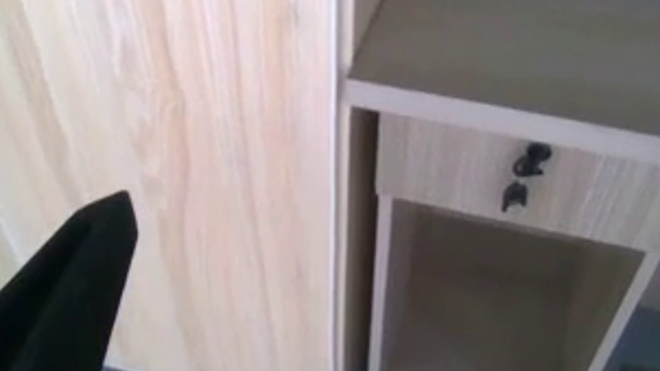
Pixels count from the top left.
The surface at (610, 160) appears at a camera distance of 61.7 cm.
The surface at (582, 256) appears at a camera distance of 111.4 cm.
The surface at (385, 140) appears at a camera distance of 66.8 cm.
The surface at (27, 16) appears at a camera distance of 66.7 cm.
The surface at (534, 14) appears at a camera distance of 69.7 cm.
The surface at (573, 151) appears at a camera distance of 61.8 cm.
